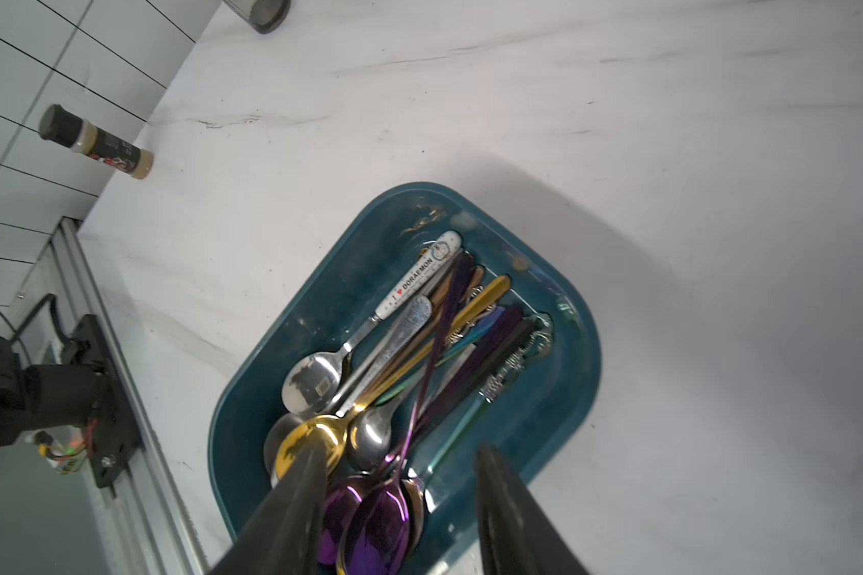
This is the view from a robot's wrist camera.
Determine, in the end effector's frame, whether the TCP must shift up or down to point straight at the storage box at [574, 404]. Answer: It's down.
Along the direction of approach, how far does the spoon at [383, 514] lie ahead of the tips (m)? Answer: About 0.07 m along the axis.
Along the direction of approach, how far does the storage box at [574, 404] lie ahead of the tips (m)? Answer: About 0.05 m along the axis.
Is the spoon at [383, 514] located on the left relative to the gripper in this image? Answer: Yes
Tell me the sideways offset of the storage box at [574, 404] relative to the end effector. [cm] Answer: I'd say 8 cm to the right.
